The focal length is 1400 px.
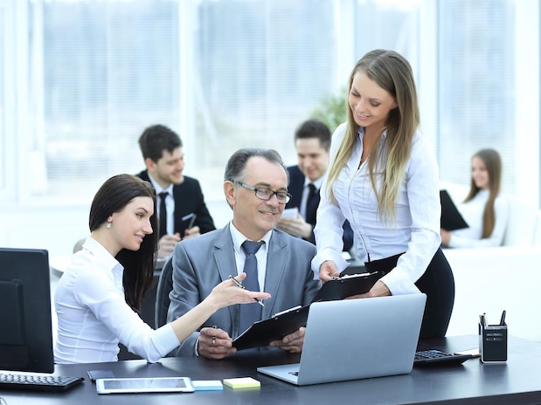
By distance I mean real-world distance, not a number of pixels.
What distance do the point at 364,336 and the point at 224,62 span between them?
975cm

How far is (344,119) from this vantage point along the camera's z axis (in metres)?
13.1

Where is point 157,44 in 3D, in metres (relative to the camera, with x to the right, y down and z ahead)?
(-1.06, -1.48, 13.16)

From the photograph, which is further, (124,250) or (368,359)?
(124,250)

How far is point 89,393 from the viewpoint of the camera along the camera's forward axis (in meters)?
3.67

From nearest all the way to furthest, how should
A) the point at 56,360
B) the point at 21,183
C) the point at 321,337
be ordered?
1. the point at 321,337
2. the point at 56,360
3. the point at 21,183

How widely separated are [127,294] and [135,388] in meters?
1.28

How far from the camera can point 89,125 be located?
13.1 m

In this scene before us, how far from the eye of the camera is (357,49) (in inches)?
550

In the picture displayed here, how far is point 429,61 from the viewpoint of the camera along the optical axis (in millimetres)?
12872

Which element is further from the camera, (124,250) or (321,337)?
(124,250)

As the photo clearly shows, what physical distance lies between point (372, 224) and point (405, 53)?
866 cm

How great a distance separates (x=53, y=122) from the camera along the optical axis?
1297cm

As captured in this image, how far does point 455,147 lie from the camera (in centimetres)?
1257

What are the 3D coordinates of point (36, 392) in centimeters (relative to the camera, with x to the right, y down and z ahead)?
(-62, 50, 372)

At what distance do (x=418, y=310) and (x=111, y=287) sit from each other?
1.02 metres

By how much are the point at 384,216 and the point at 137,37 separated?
844 cm

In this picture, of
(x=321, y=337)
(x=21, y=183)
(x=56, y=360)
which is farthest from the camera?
(x=21, y=183)

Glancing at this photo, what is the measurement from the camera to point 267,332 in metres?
4.15

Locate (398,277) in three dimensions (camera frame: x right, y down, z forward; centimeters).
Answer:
(43, 25, 470)

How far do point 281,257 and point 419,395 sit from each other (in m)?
1.38

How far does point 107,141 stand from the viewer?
13183 mm
